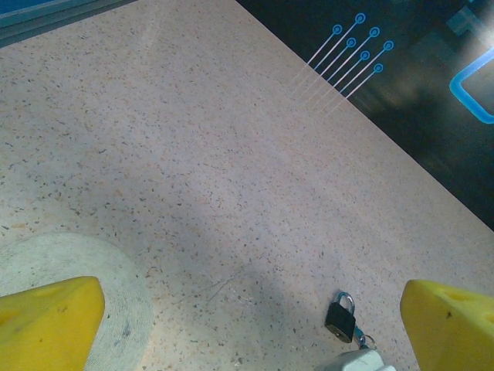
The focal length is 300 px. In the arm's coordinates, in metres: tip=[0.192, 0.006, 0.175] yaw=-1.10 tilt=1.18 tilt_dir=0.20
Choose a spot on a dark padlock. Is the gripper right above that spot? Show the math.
Dark padlock: pixel (340, 320)
Going straight down, the gripper lands at: (122, 350)
Error right in the image ≈ 0.213 m
Error up in the image ≈ 0.044 m
Image right, in the arm's axes = (cos(yaw), sin(yaw)) = (cos(-1.10), sin(-1.10)) = (0.454, -0.891)
Image up, in the arm's axes = (-sin(yaw), cos(yaw)) = (0.891, 0.454)
Move = error right × image right + error up × image up = 0.213 × (0.454, -0.891) + 0.044 × (0.891, 0.454) = (0.136, -0.170) m
Target = tip + move = (0.192, 0.006) + (0.136, -0.170) = (0.328, -0.164) m
Length of the move = √(0.136² + (-0.170)²) = 0.218 m
Lined up (within 0.02 m)? 0.218 ≥ 0.02, so no
